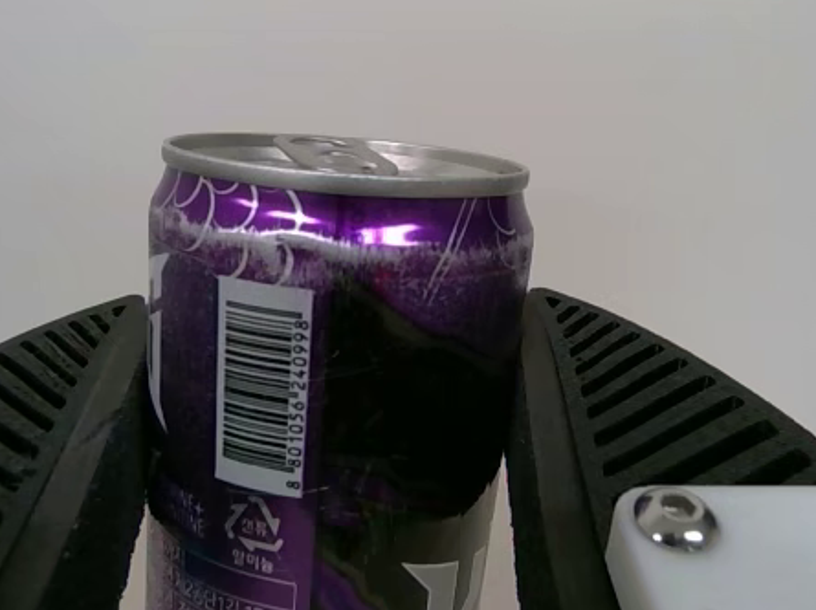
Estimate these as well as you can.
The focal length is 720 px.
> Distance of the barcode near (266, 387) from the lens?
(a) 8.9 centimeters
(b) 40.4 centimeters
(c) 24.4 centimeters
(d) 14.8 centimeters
(a)
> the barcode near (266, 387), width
1.2 centimeters
